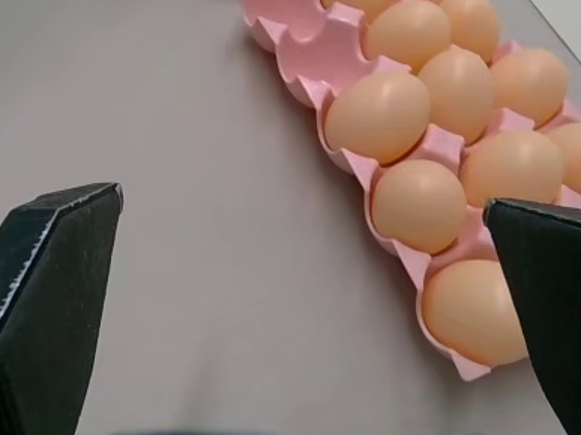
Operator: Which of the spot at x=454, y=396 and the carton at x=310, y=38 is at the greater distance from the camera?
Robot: The carton at x=310, y=38
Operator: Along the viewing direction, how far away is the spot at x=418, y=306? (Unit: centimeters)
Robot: 23.3 centimeters
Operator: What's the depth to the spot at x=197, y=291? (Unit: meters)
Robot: 0.232 meters
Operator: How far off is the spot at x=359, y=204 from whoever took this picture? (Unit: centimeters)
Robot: 27.8 centimeters
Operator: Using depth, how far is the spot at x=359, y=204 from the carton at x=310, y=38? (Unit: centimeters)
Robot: 9.3 centimeters
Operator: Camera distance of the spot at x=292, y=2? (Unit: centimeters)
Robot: 31.9 centimeters
